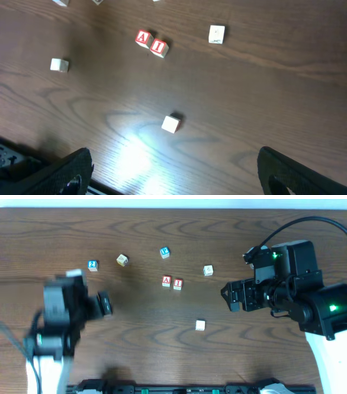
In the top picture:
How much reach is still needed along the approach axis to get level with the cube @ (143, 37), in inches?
Close to 14.2 in.
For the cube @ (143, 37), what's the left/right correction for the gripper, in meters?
Should be 0.070 m to the left.
